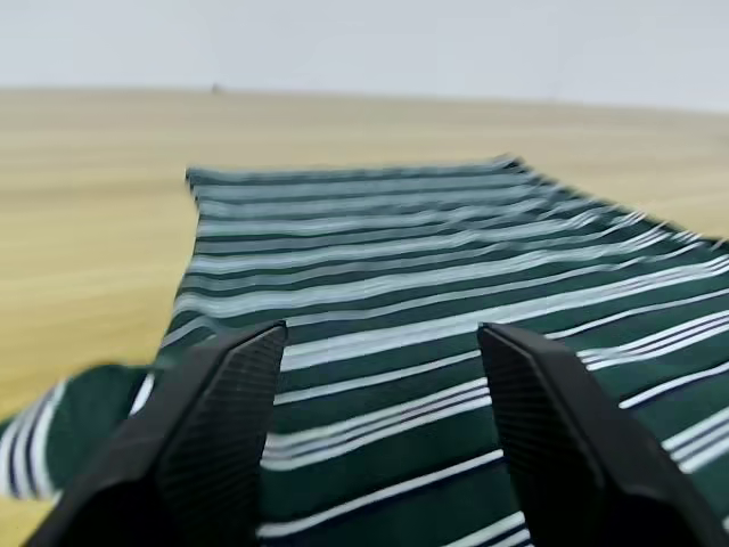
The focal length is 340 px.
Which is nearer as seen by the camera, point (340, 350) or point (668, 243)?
point (340, 350)

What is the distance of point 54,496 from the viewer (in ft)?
0.312

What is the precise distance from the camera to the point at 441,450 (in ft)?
0.408

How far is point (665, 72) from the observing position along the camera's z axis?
67.3 centimetres

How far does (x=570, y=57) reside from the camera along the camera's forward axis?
24.49 inches

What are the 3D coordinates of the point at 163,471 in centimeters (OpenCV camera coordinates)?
(-3.1, 2.6, 5.1)

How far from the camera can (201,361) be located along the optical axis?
6.9 centimetres

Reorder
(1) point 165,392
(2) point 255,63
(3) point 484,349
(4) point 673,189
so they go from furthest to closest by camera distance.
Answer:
1. (2) point 255,63
2. (4) point 673,189
3. (3) point 484,349
4. (1) point 165,392

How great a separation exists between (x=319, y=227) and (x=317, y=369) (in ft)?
0.412

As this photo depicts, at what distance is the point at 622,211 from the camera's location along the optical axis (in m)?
0.308

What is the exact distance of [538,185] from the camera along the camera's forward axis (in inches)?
13.47

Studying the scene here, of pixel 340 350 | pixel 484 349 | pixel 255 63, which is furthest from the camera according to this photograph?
pixel 255 63

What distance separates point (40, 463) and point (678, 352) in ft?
0.859

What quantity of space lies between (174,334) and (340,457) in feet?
0.315

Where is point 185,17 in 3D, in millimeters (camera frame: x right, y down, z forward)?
(-249, -370, 456)

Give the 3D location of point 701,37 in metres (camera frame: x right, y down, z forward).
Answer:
(0.634, -0.497, 0.638)

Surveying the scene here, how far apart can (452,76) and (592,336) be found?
22.93 inches

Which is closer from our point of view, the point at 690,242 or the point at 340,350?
the point at 340,350

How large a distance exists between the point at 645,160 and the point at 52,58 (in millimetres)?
781

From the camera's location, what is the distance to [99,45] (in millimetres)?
448

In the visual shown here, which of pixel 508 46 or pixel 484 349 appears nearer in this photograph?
pixel 484 349

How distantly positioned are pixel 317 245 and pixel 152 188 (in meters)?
0.145

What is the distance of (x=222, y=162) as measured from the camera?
1.024 feet
